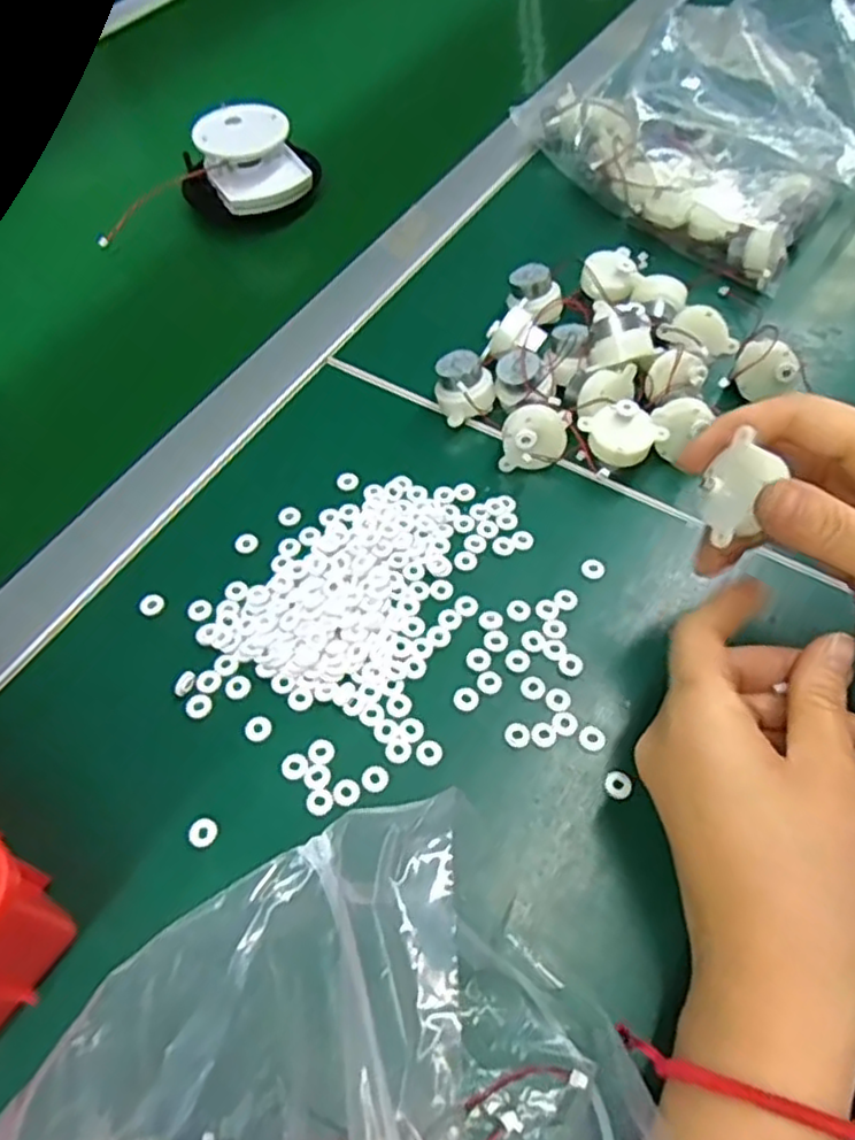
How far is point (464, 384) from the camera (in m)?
0.399
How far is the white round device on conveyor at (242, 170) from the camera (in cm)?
51.8
